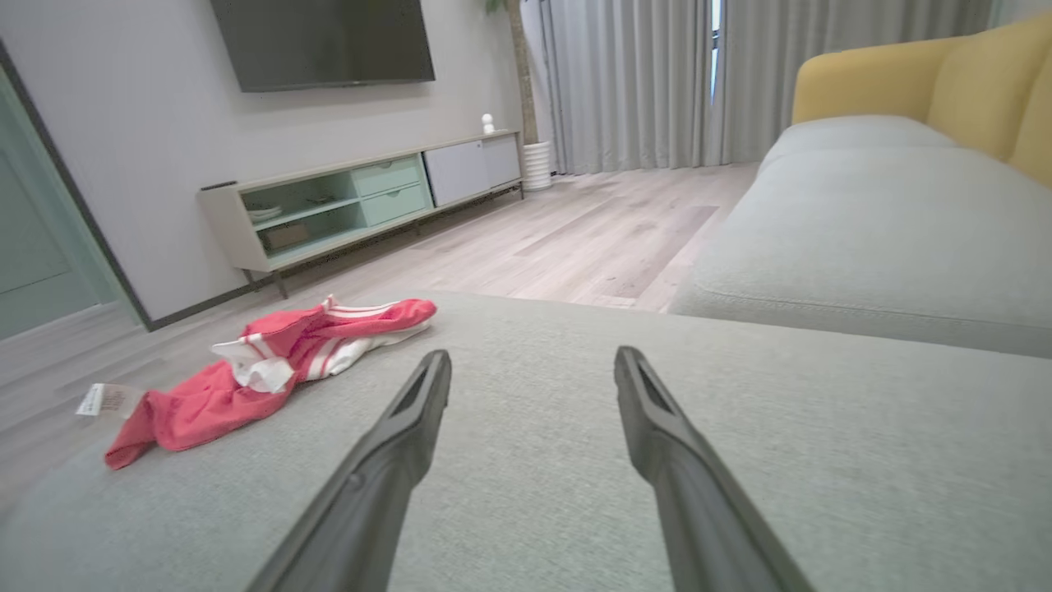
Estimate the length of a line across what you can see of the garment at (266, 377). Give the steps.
Real span ≈ 7.0 cm
Opposite edges: (242, 333), (282, 405)
Apparent span = √((282 − 242)² + (405 − 333)²) = 82 px
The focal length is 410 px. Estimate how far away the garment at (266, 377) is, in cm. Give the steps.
Distance = focal length × real span / apparent span = 410 × 7.0 / 82 = 35.0 cm
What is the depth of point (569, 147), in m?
3.759
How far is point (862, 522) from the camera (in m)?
0.182
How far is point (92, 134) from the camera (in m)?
1.452
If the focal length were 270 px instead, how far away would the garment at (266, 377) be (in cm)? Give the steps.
Distance = focal length × real span / apparent span = 270 × 7.0 / 82 = 23.0 cm
